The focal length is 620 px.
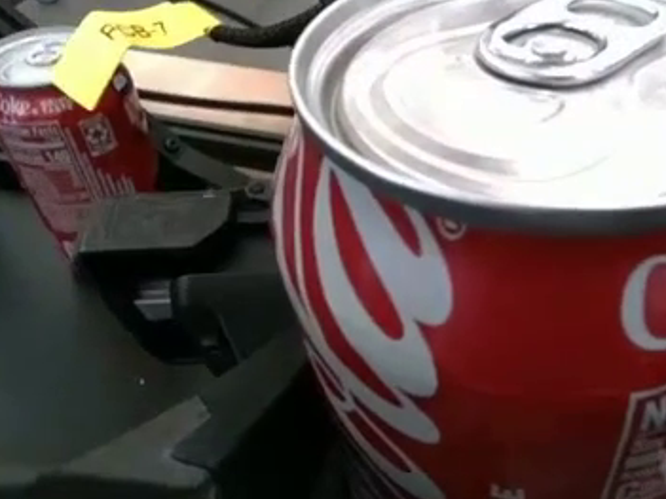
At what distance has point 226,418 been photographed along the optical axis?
7.3 centimetres

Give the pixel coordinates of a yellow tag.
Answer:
(135, 36)

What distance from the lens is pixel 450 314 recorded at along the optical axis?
0.176 feet

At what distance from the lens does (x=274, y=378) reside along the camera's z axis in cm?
8.4

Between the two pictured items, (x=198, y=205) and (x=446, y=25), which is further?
(x=198, y=205)

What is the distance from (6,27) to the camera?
1.166 ft

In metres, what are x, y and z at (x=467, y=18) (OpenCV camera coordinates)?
(0.016, -0.027, 0.070)

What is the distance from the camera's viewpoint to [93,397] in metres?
0.318

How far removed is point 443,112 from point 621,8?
0.028 metres

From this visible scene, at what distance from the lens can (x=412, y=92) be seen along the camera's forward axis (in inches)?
2.48

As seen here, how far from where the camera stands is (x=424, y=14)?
7.2 centimetres

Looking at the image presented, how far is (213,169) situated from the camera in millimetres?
390

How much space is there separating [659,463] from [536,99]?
0.039 metres

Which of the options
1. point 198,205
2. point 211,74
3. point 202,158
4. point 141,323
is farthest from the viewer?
point 211,74

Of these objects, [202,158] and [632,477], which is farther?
[202,158]

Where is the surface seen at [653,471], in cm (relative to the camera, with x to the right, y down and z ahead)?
(3.3, 2.3, 5.8)

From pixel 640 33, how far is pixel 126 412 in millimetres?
297
